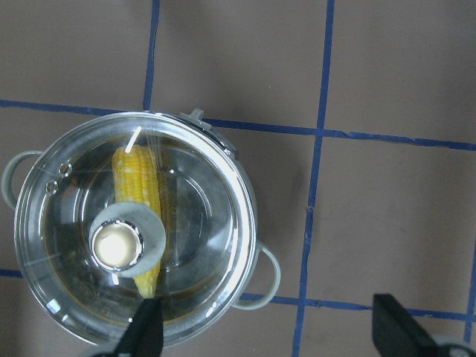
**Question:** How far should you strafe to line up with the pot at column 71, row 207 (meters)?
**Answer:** left: 0.199 m

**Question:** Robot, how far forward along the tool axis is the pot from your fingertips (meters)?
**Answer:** ~0.223 m

